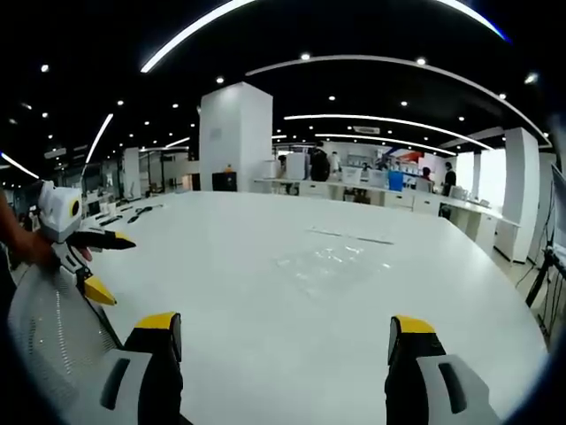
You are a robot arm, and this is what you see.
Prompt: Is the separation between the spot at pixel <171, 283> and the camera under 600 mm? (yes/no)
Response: Yes.

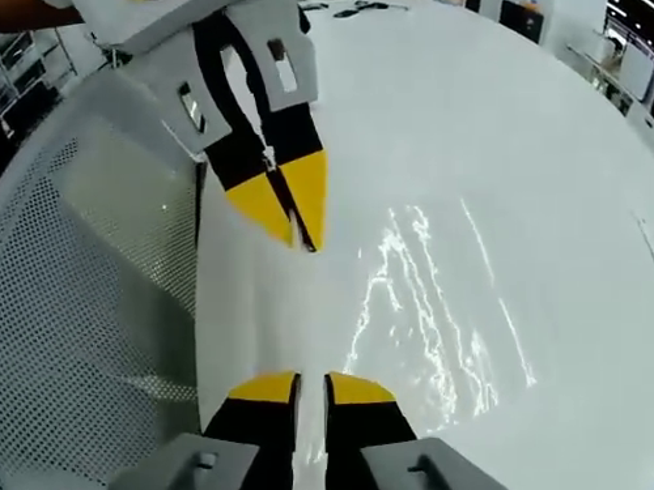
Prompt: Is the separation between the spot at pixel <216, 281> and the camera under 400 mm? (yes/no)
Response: Yes.

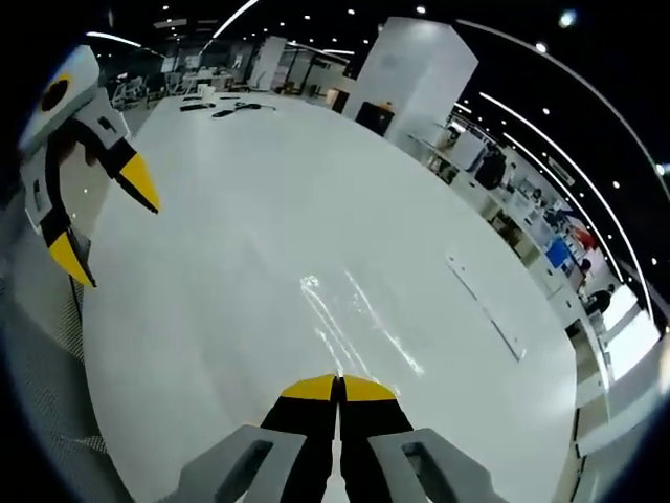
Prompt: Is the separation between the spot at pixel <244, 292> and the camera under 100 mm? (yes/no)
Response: No.

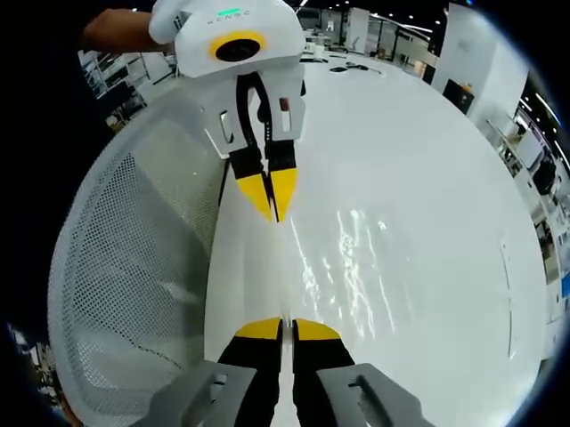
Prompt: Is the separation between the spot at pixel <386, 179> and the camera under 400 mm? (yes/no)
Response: Yes.

